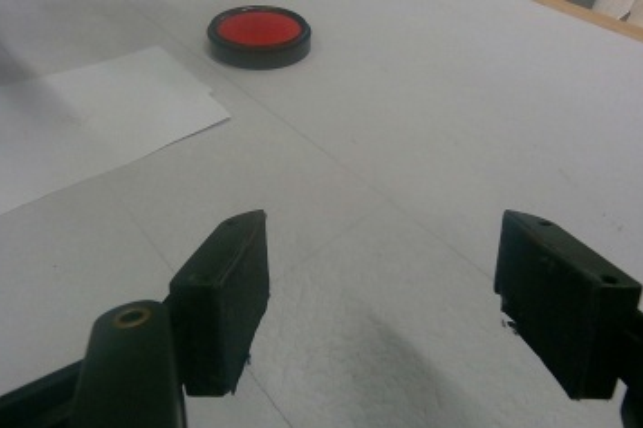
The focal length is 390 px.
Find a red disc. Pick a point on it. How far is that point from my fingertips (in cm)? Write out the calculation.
Where the fingertips would meet: at (379, 239), depth: about 11.2 cm
Red disc: at (253, 29), depth: about 26.3 cm
Forward = object depth - fingertip depth = 26.3 - 11.2 = 15.1 cm
Right of the fingertips: about -7.2 cm
Down from the fingertips: about -13.2 cm
Total distance = sqrt(forward^2 + right^2 + down^2) = sqrt(15.1^2 + (-7.2)^2 + (-13.2)^2) = 21.3 cm
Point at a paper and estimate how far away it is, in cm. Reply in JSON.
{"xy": [60, 127], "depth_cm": 20.1}
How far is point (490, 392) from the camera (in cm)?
12.8
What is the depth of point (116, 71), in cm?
23.9
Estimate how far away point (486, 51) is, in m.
0.29
